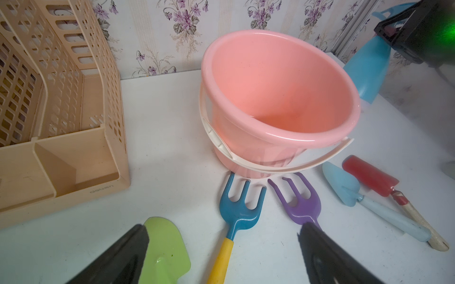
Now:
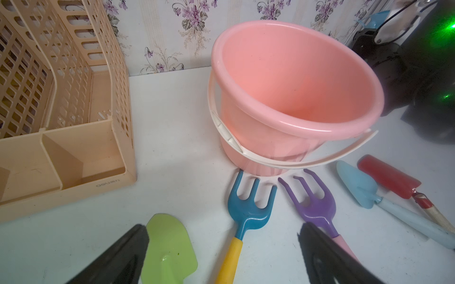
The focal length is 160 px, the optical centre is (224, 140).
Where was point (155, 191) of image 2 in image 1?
[149, 195]
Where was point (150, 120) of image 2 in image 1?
[143, 125]
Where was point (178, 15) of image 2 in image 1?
[169, 19]
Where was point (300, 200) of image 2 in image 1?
[288, 200]
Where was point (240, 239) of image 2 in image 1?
[231, 239]
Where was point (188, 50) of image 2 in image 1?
[180, 53]
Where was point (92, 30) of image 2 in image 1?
[81, 35]
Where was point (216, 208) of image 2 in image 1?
[208, 210]
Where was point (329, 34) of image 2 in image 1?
[318, 37]
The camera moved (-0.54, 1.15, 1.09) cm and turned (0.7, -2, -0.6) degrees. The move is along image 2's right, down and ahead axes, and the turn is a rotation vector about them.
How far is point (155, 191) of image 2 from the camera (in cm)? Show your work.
In image 1: (149, 195)
Lens distortion: small
Without the rotation = (149, 195) rotated by (-0.7, 2, 0.6) degrees = (155, 196)
Shift in y = 196 - 191 = 5 px, too small to triangulate
Depth by eye ≈ 27.6 cm
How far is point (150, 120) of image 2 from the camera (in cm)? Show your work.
In image 1: (143, 125)
Lens distortion: small
Without the rotation = (143, 125) rotated by (-0.7, 2, 0.6) degrees = (150, 126)
Shift in y = 126 - 120 = 6 px, too small to triangulate
Depth by eye ≈ 35.4 cm
